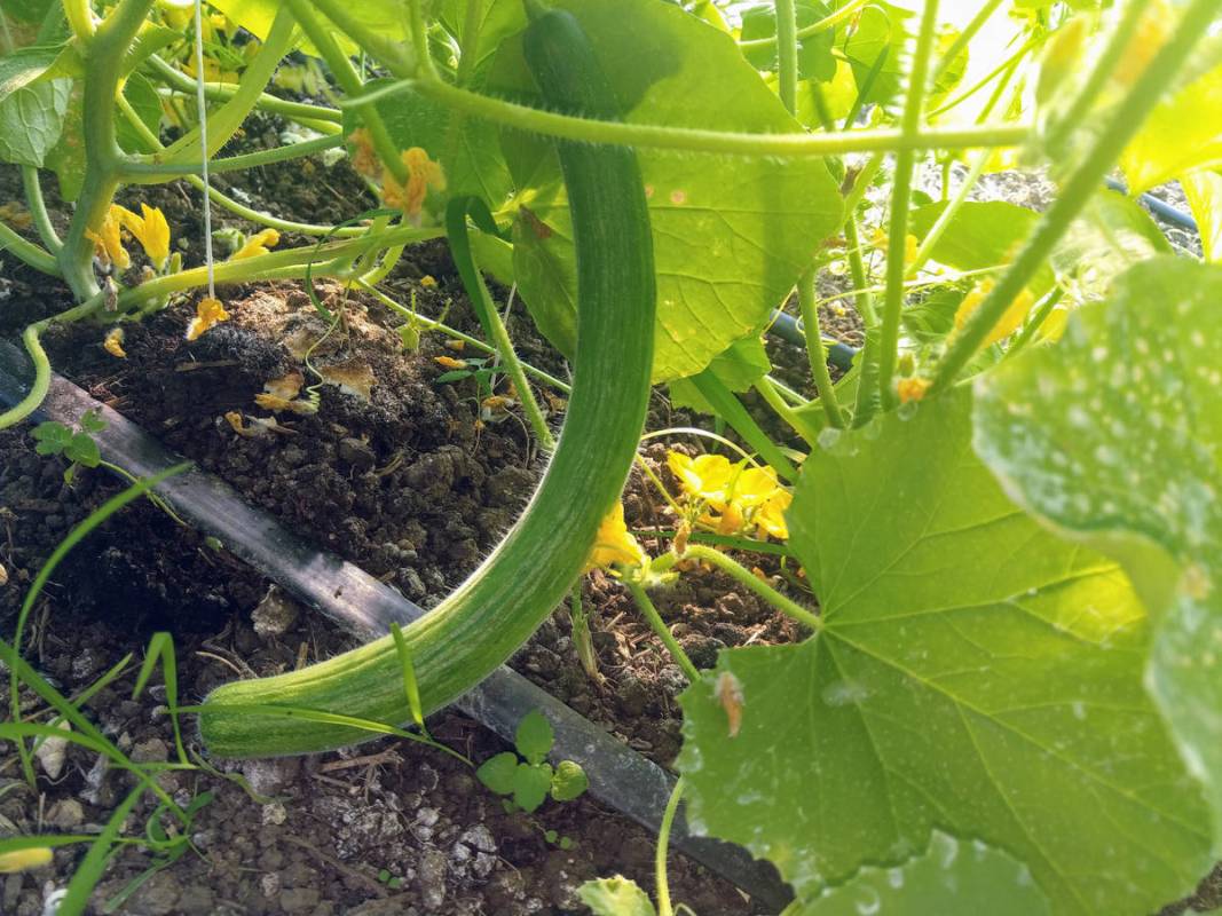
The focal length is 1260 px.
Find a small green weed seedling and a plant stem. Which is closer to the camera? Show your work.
Small green weed seedling: at (531, 770), depth ≈ 64.4 cm
Plant stem: at (701, 139), depth ≈ 47.4 cm
Depths: 47.4 < 64.4
Answer: plant stem
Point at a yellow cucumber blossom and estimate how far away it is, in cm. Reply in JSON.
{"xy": [733, 494], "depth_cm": 72.9}
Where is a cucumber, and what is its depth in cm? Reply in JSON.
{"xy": [560, 492], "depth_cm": 58.0}
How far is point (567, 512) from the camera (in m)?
0.578
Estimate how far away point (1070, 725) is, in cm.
50.6
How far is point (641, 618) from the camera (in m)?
0.761
